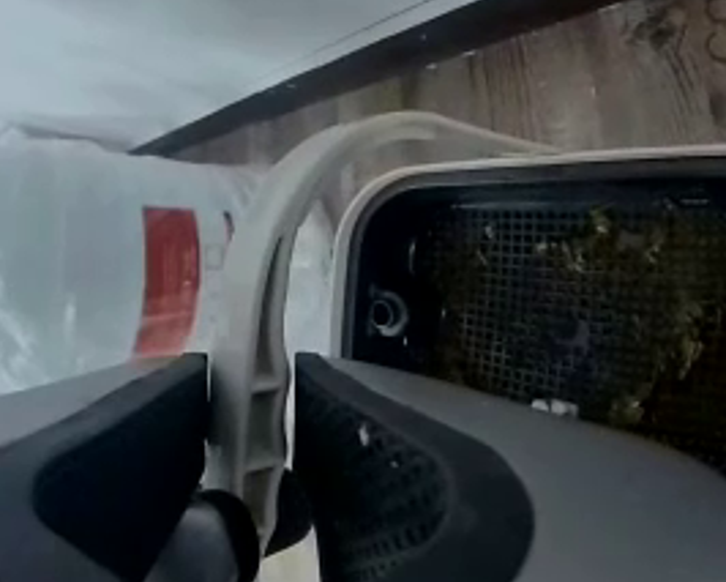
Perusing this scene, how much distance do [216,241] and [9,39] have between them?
31.0 centimetres

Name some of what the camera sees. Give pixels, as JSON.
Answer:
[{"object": "container", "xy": [599, 296]}, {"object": "handle", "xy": [285, 214]}]

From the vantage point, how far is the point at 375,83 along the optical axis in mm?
431

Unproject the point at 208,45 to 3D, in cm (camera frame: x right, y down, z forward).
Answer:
(-14.5, -23.8, 33.5)

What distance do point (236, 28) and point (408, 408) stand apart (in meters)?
0.361

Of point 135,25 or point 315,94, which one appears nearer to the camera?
point 135,25

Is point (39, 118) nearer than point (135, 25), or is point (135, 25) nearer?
point (135, 25)

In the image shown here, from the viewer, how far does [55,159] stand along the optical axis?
0.935ft

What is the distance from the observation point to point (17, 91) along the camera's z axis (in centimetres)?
36.8

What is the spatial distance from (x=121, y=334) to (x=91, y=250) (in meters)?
0.083

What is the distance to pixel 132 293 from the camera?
0.334m

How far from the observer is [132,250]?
0.328 meters

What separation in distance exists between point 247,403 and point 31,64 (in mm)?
471

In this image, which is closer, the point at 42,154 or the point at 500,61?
the point at 42,154

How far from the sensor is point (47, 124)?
1.588 ft

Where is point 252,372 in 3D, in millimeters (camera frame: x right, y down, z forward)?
(-27, 22, 107)

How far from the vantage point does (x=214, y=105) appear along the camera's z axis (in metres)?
0.475

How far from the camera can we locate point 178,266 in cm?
36.7
